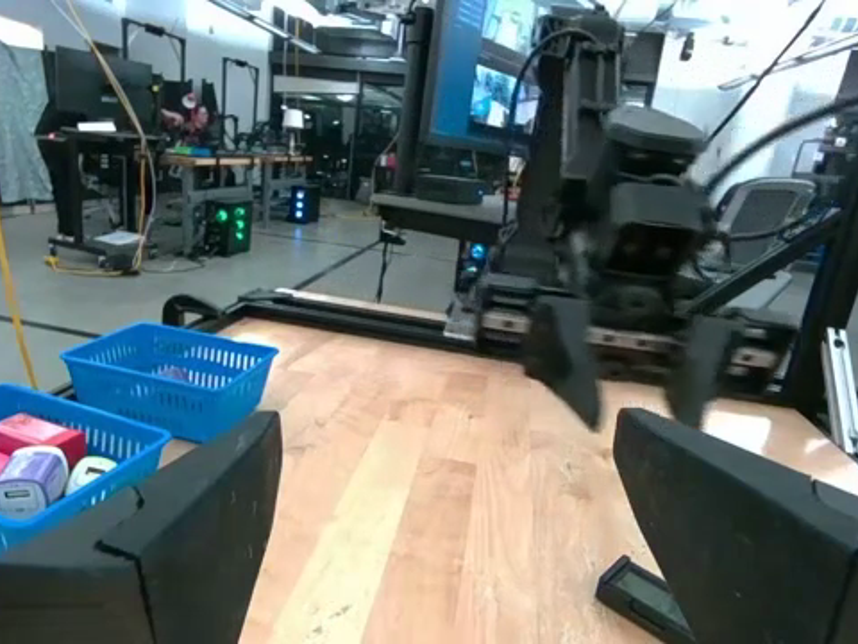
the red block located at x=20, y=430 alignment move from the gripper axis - left 25.0 cm and down 13.2 cm
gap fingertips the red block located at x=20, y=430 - 36.2 cm
